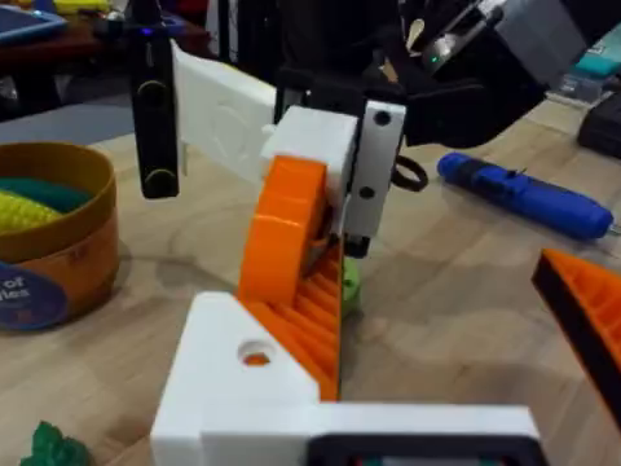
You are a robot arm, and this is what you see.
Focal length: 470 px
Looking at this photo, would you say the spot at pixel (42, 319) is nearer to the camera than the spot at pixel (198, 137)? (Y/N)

N

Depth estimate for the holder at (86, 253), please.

333 millimetres

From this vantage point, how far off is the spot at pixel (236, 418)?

66 millimetres

